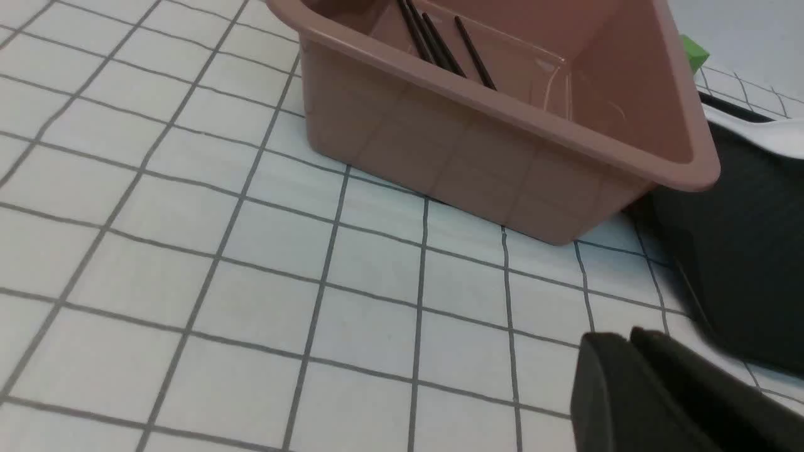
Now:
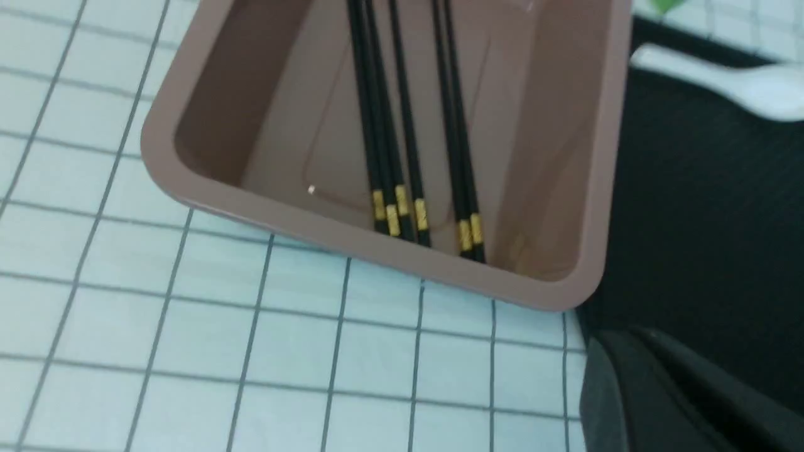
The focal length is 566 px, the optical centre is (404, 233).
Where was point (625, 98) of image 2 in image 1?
hidden
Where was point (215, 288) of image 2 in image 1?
[292, 199]
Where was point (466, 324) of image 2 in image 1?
[554, 271]
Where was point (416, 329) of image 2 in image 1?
[503, 267]
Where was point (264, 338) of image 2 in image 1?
[344, 249]
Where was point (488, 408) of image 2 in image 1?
hidden
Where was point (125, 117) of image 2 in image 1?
[208, 59]
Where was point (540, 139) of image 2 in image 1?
[602, 123]
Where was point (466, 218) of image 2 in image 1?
hidden
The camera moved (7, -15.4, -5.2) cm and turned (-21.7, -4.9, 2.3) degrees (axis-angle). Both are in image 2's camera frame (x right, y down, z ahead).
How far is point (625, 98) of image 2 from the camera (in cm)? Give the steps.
Match in image 1: hidden, so can't triangulate
Depth by eye ~ 41.1 cm
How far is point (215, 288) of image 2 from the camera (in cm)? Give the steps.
Match in image 1: (292, 199)
Lens distortion: small
With the camera's turn undone = (292, 199) rotated by (21.7, 4.9, -2.3) degrees = (328, -26)
Disparity in y = -26 - 288 = -314 px
Pixels from centre = -26 - 233 = -259 px
Depth = (focal length * move down - pixels from centre * move ahead) / disparity = (566 * (-15.4) - (-259) * (-5.2)) / (-314) = (-8716.4 - 1346.8) / (-314) = -10063.2 / (-314) = 32.0 cm
